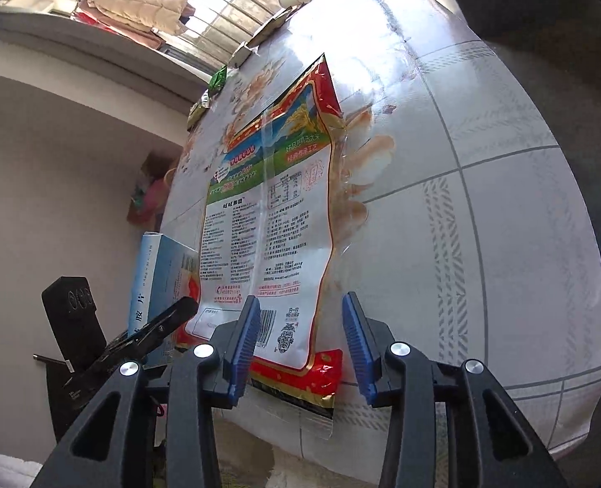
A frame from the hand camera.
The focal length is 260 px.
**Question:** Give me the depth of the surface at (206, 425).
**Answer:** Approximately 4.5 cm

**Question:** Give me the direct distance from the surface at (455, 93) to the surface at (206, 425).
**Answer:** Approximately 17.2 cm

**Question:** Quick one: depth of the surface at (455, 93)?
**Answer:** Approximately 10.4 cm

